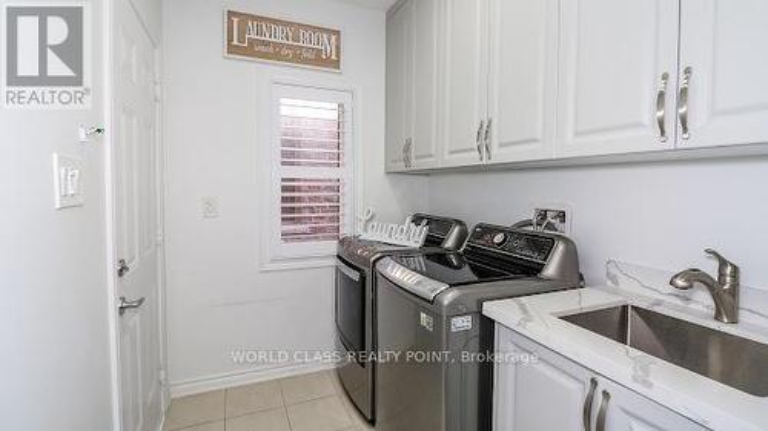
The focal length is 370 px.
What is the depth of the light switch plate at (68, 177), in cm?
95.4
